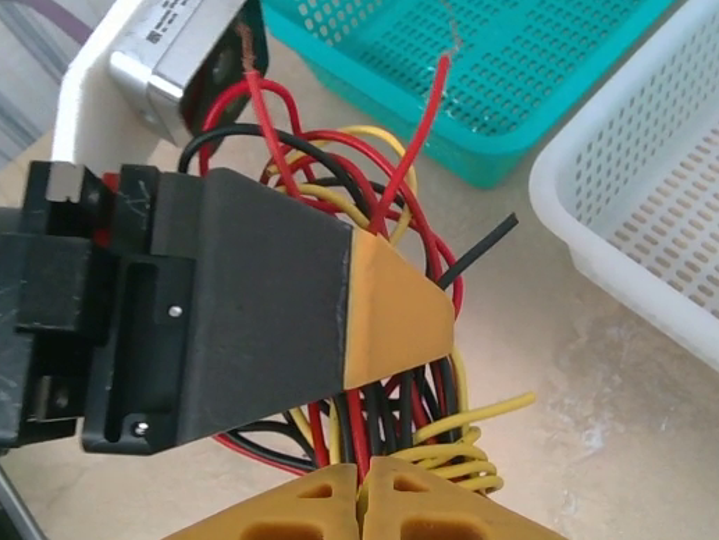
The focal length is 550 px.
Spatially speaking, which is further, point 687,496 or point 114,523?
point 114,523

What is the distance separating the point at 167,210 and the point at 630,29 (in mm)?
324

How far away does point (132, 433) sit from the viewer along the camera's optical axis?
4.64 inches

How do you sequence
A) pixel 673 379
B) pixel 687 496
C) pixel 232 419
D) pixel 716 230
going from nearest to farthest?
pixel 232 419, pixel 687 496, pixel 673 379, pixel 716 230

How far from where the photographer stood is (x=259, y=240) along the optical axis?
0.123 m

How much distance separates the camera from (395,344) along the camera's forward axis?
0.426ft

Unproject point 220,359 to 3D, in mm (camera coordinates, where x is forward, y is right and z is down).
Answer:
(116, -30, 19)

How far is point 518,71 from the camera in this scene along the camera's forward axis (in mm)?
464

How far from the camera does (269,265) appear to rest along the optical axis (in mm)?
122

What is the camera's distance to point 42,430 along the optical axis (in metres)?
0.111

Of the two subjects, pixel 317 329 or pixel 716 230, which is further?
pixel 716 230

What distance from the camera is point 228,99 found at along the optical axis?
0.172 m

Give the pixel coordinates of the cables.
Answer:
(413, 404)

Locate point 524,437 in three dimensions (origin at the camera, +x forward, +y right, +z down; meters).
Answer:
(0.348, 0.106, 0.108)

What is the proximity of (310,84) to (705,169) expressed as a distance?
329 millimetres

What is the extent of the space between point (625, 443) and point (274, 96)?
1.303 feet

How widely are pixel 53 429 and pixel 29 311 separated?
29 millimetres

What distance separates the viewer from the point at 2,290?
0.106 meters
